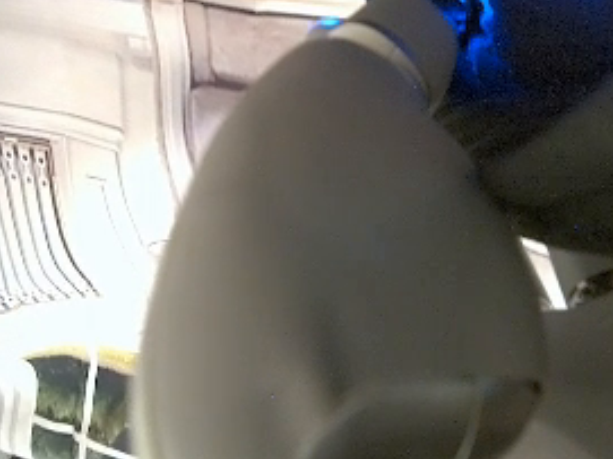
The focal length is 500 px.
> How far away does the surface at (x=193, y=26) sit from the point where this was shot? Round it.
around 0.35 m
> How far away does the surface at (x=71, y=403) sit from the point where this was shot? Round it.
around 0.70 m
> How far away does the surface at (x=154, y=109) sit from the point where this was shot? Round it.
around 0.39 m
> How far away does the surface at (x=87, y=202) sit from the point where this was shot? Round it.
around 0.44 m
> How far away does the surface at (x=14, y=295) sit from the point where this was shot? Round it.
around 0.53 m
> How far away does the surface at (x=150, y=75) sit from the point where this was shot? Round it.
around 0.38 m
